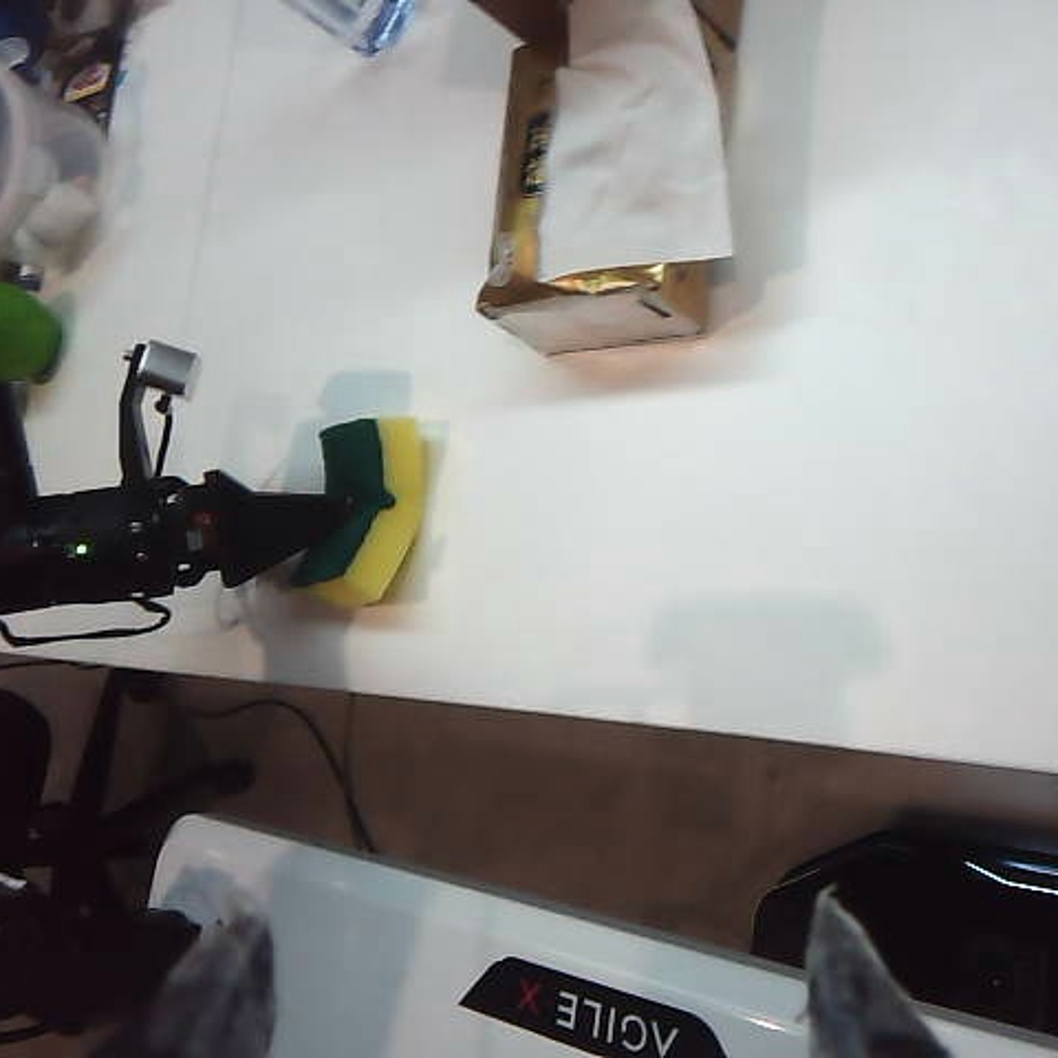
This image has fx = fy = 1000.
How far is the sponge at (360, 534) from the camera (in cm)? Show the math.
True size ≈ 10.3 cm
Edges: (347, 604), (382, 420)
Size in the image = √((382 − 347)² + (604 − 420)²) = 187 px
Depth = focal length × true size / size in the image = 1000 × 10.3 / 187 = 55.1 cm
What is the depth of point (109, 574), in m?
0.506
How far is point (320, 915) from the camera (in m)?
0.530
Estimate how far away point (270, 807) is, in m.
1.805
